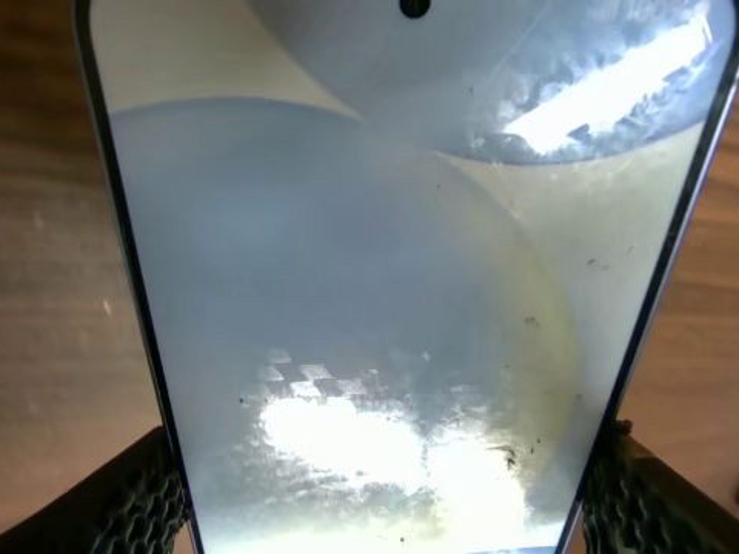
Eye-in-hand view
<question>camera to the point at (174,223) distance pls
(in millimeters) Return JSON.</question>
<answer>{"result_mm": 68}</answer>
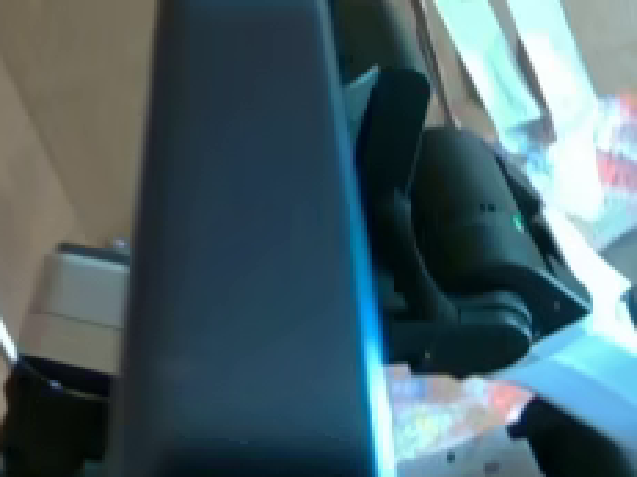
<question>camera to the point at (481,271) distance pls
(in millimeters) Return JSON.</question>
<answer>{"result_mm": 307}</answer>
